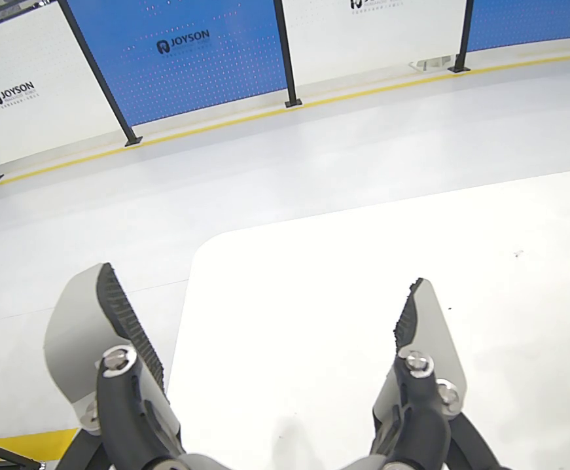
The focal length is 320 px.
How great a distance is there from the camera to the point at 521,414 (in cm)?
22.0

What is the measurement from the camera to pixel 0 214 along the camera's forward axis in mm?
2259

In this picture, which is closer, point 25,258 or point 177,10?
point 25,258

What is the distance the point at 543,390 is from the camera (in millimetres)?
230

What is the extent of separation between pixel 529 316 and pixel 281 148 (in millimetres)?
2062

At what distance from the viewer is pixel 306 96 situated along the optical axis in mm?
2801

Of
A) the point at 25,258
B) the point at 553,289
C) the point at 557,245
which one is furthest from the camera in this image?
the point at 25,258

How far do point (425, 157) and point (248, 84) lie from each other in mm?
1535

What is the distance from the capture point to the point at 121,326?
93 millimetres

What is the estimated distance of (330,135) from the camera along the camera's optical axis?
224.8 centimetres

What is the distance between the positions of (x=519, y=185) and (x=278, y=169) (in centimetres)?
165.5

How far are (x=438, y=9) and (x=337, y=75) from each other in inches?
33.57

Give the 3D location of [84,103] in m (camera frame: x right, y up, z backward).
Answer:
(-1.548, 1.012, -2.484)

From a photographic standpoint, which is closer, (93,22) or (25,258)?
(25,258)

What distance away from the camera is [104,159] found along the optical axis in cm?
261.8

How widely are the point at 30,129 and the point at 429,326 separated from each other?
330.2 cm

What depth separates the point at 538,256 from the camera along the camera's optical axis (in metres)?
0.33

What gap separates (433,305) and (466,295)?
0.25 metres

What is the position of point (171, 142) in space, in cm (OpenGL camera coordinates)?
(-92.8, 75.0, -264.6)

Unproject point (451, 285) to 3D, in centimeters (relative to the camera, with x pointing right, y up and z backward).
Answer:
(17.5, -5.2, -32.2)

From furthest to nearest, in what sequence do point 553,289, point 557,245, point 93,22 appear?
point 93,22 → point 557,245 → point 553,289

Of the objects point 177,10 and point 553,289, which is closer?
point 553,289

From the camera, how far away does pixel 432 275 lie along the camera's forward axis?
33.4 centimetres
